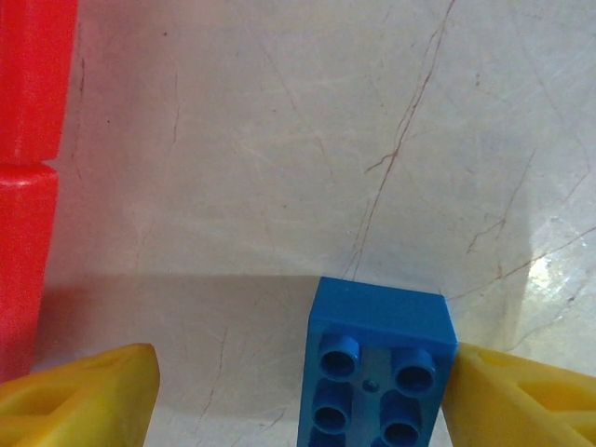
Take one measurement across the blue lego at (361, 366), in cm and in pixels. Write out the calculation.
True span ≈ 3.1 cm
Edge pixels: (304, 361), (448, 374)
Span in the image = sqrt((448 - 304)^2 + (374 - 361)^2) = 145 px
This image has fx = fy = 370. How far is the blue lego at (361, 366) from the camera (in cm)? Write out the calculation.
Depth = focal length * true span / span in the image = 370 * 3.1 / 145 = 7.9 cm
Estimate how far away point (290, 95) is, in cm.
8.3
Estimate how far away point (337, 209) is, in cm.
9.0
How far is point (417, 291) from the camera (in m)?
0.093
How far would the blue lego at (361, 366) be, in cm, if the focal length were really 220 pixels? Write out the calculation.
Depth = focal length * true span / span in the image = 220 * 3.1 / 145 = 4.7 cm
